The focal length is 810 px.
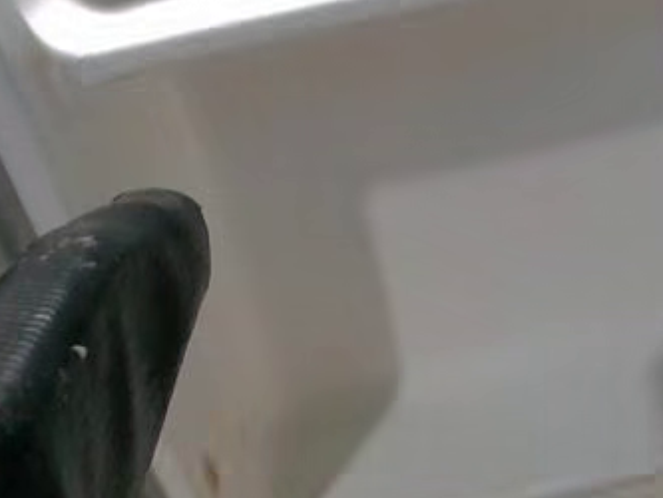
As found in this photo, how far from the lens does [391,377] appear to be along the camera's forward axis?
12.96 inches

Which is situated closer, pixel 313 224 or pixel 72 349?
pixel 72 349

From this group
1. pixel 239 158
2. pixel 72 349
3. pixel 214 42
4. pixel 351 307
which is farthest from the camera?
pixel 351 307

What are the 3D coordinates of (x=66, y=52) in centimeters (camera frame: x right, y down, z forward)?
(-5.6, -4.2, 17.4)

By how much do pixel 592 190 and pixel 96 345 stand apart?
0.814 feet

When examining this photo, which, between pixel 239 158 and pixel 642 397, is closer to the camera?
pixel 239 158

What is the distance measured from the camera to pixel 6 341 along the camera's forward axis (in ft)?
0.21

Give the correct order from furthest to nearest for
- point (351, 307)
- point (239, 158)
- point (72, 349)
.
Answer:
1. point (351, 307)
2. point (239, 158)
3. point (72, 349)

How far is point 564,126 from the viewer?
0.27 m

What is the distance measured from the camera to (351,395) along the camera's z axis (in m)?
0.33

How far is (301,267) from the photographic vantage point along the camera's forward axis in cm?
29.5

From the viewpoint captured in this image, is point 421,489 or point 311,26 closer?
point 311,26

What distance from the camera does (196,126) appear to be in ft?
0.79

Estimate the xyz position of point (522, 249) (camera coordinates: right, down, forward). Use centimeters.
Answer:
(7.3, 0.0, 30.3)

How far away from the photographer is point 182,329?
0.10 meters

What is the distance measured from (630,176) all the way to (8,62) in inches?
8.27

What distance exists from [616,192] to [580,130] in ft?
0.10

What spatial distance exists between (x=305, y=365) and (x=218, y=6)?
164 mm

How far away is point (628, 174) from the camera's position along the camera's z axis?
11.20 inches

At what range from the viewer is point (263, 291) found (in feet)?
0.95

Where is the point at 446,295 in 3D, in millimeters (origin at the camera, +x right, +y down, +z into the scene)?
(45, 18, 313)

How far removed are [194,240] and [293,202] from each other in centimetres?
18.3

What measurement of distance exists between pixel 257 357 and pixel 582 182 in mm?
132
